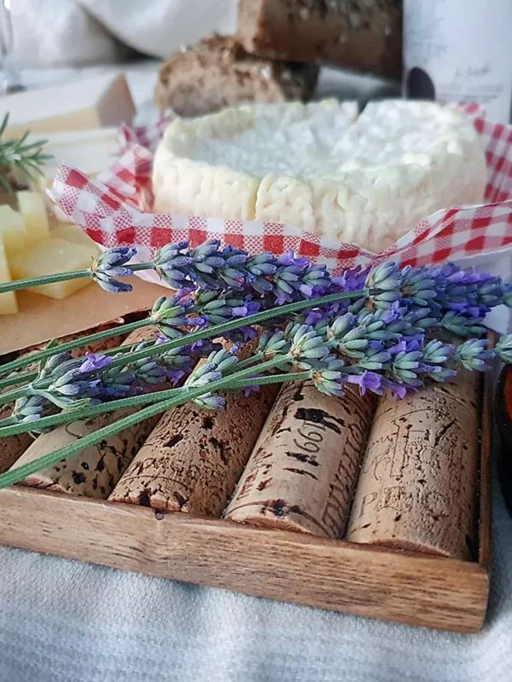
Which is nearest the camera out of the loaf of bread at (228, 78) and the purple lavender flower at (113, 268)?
The purple lavender flower

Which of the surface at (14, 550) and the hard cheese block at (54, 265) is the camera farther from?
The hard cheese block at (54, 265)

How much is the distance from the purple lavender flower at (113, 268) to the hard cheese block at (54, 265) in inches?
Approximately 2.9 inches

